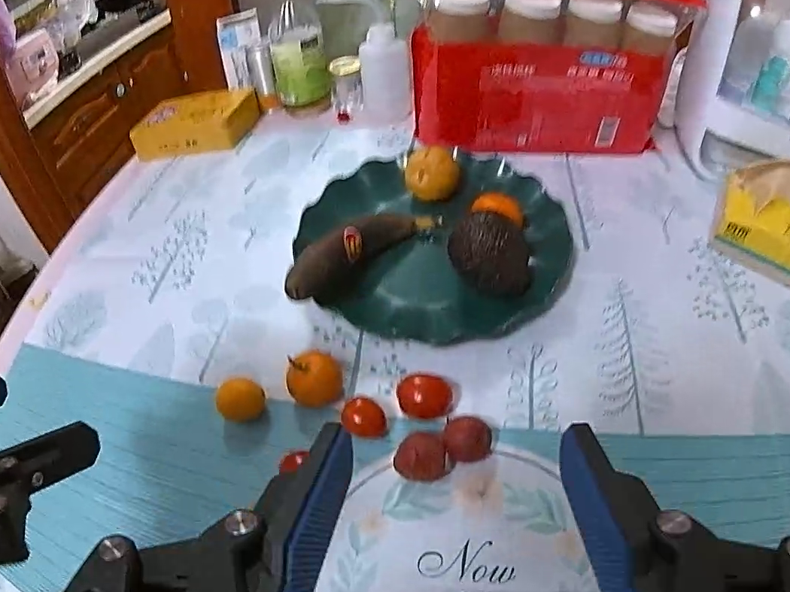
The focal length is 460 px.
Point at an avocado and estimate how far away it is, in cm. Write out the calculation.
Pixel: (489, 251)
Endpoints: (489, 211), (489, 294)
Size in the image = 294 - 211 = 83 px
True size ≈ 6.2 cm
Depth = focal length × true size / size in the image = 460 × 6.2 / 83 = 34.4 cm
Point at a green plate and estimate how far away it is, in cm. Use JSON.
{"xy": [409, 292], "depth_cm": 36.8}
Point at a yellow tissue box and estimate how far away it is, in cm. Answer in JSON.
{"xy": [196, 122], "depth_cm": 49.7}
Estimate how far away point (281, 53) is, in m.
0.493
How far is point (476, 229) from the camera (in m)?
0.337
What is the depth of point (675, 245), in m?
0.414
